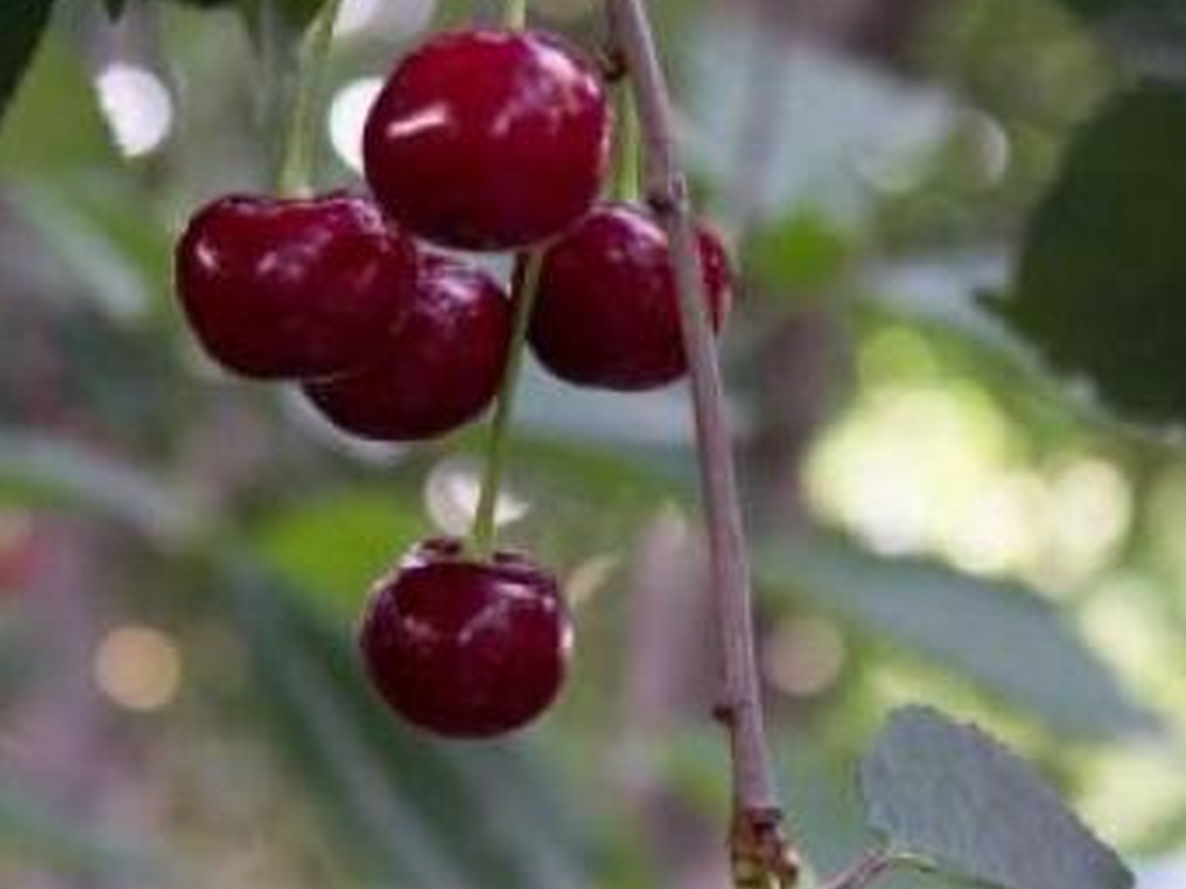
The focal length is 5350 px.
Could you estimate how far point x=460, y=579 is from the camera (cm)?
I'd estimate 45.0cm.
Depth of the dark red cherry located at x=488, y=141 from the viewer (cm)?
About 41.7cm.
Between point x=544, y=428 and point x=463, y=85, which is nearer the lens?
The closer one is point x=463, y=85.
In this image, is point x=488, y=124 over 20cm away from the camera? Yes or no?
yes
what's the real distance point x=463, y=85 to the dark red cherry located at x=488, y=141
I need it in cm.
Looks like 0.6cm.
